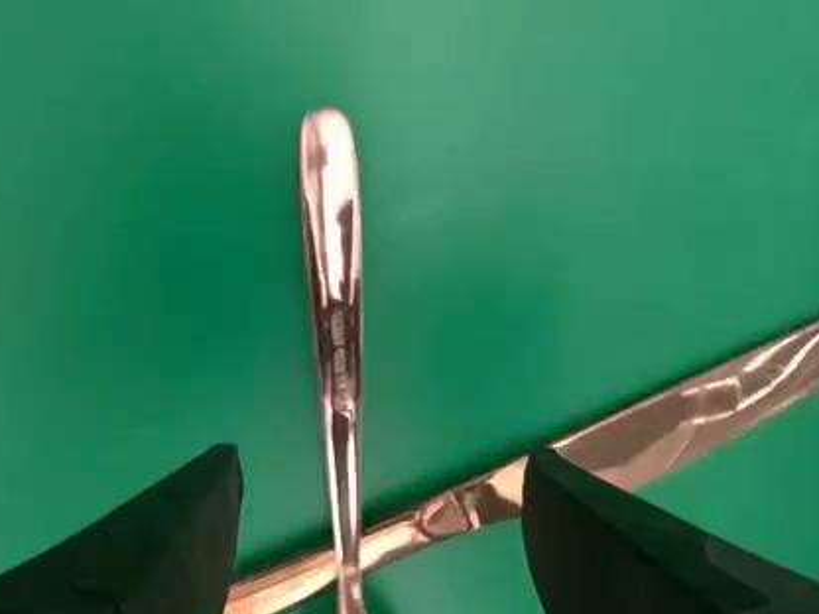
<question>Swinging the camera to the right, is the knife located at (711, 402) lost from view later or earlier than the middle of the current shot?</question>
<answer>Later</answer>
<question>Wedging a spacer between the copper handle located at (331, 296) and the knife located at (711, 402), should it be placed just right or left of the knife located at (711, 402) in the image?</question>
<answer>Left</answer>
